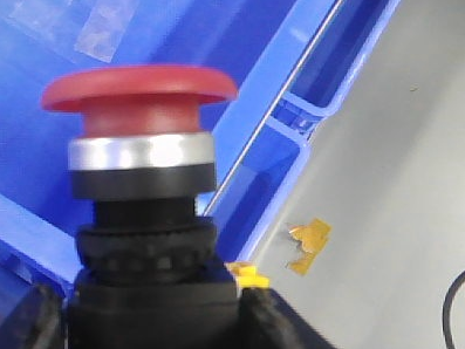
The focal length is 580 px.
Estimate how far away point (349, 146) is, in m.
1.280
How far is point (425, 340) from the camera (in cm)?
113.5
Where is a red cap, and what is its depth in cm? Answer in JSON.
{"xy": [156, 98], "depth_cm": 11.0}
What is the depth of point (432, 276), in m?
1.178
